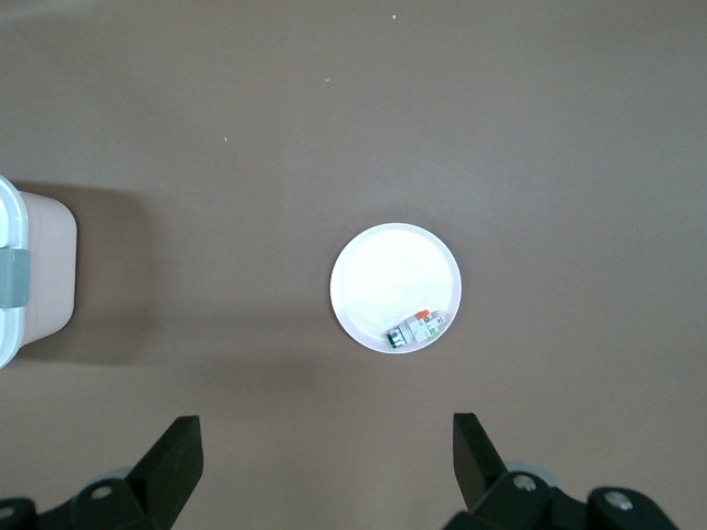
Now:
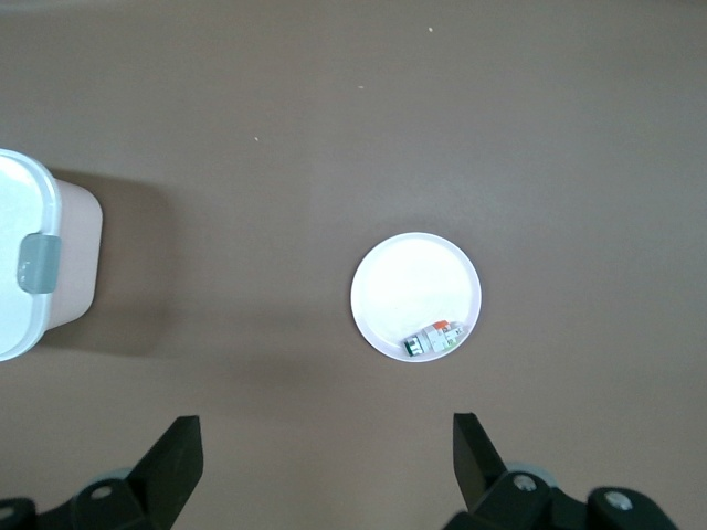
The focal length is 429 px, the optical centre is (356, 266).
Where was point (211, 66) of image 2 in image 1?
[175, 69]
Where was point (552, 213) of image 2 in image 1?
[529, 195]
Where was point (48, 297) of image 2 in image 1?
[21, 311]
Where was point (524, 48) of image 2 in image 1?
[490, 29]
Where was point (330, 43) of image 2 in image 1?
[294, 37]
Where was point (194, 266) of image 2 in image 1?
[173, 271]
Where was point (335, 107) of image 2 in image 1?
[303, 102]
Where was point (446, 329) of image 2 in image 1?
[428, 318]
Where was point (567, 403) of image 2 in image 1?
[555, 385]
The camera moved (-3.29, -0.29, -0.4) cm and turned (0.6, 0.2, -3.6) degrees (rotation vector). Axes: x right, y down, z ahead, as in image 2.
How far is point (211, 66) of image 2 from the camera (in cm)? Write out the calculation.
Same point in image 1: (175, 69)
Lens distortion: small
Without the rotation = (175, 69) rotated by (-0.6, -0.2, 3.6) degrees = (187, 63)
Disparity in x = 187 - 211 = -24 px
Pixels from centre = 187 - 356 = -169 px
Depth = (focal length * move right - pixels from centre * move ahead) / disparity = (429 * (-3.29) - (-169) * (-0.4)) / (-24) = (-1411.41 - 67.6) / (-24) = -1479.01 / (-24) = 61.6 cm
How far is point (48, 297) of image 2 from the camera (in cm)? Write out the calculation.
Same point in image 1: (21, 311)
Lens distortion: small
Without the rotation = (21, 311) rotated by (-0.6, -0.2, 3.6) degrees = (16, 294)
Disparity in x = 16 - 48 = -32 px
Pixels from centre = 16 - 356 = -340 px
Depth = (focal length * move right - pixels from centre * move ahead) / disparity = (429 * (-3.29) - (-340) * (-0.4)) / (-32) = (-1411.41 - 136) / (-32) = -1547.41 / (-32) = 48.4 cm
